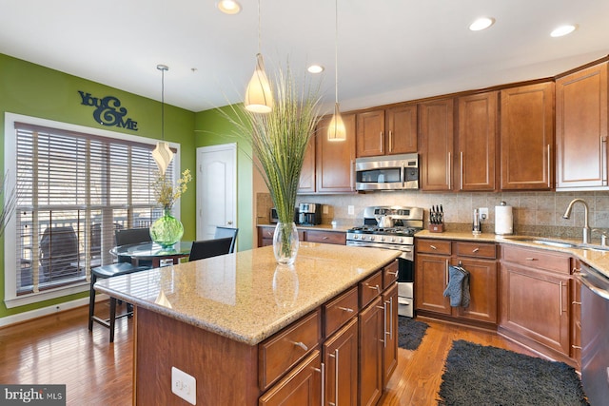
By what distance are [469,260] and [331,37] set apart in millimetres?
2449

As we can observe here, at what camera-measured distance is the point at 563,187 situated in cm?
269

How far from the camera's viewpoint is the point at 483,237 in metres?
3.01

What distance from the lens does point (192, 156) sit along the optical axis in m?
4.81

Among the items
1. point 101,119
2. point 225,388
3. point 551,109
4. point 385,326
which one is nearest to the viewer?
point 225,388

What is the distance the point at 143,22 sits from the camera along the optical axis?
2354mm

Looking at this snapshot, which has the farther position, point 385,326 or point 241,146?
point 241,146

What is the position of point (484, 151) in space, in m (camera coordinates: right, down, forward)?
(1.86, -0.53, 3.12)

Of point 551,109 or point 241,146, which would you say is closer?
point 551,109

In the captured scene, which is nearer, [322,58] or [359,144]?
[322,58]

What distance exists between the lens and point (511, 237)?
10.0 ft

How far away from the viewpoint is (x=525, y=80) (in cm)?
306

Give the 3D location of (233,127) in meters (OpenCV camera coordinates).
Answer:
(-1.03, -1.10, 4.40)

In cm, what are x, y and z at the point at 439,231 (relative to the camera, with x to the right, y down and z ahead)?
(151, 32, 338)

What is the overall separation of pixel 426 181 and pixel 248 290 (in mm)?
2816

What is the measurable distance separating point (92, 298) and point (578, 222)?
475 centimetres

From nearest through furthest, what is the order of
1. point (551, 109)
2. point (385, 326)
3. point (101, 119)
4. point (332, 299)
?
point (332, 299), point (385, 326), point (551, 109), point (101, 119)

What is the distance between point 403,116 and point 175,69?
2612 millimetres

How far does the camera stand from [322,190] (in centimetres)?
416

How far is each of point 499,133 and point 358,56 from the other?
5.33ft

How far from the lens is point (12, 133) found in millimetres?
2992

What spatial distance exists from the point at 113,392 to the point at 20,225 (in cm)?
220

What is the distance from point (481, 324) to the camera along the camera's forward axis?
2975mm
